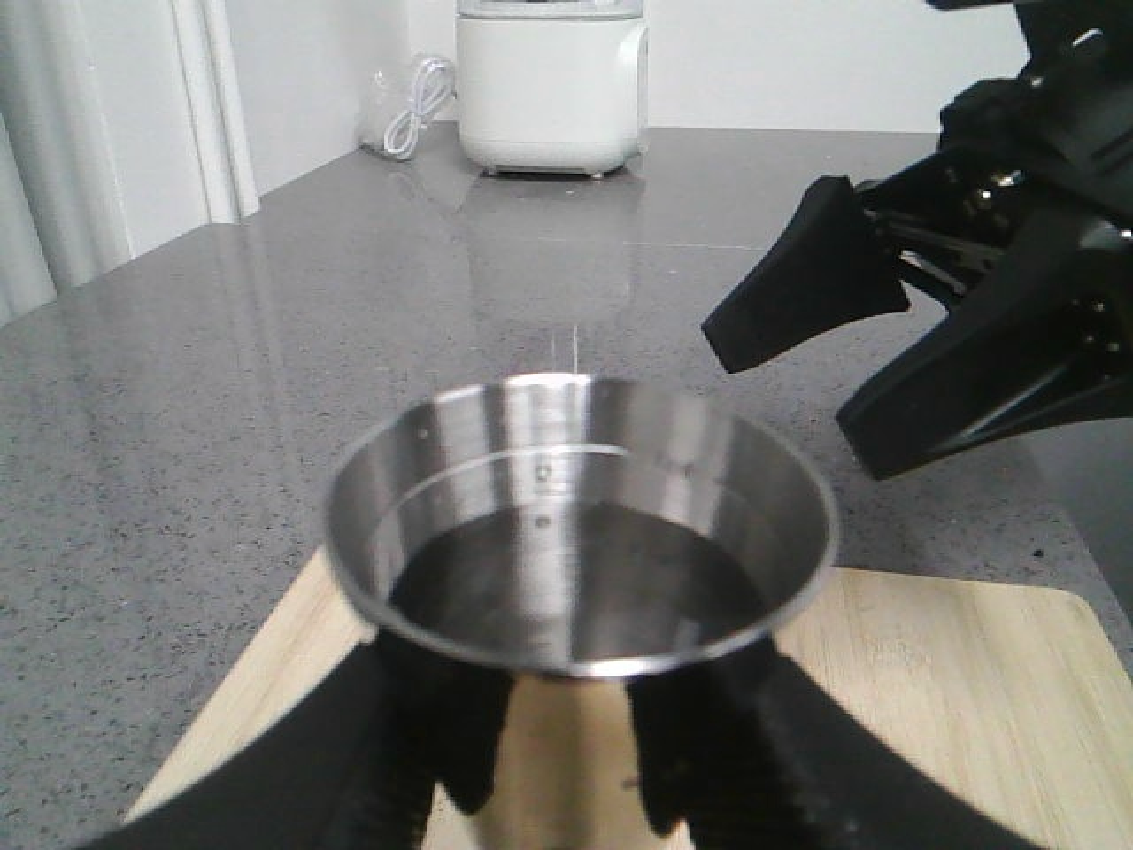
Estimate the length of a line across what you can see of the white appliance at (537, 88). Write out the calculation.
Physical size ≈ 20.5 cm
Opposite edges: (457, 88), (645, 88)
Size in the image = 645 - 457 = 188 px
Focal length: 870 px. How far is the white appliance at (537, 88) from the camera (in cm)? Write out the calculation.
Distance from the camera = focal length × physical size / size in the image = 870 × 20.5 / 188 = 94.9 cm
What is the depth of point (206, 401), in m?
0.487
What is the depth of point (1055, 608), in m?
0.300
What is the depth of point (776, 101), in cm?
121.5
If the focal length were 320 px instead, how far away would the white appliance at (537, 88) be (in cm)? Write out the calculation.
Distance from the camera = focal length × physical size / size in the image = 320 × 20.5 / 188 = 34.9 cm
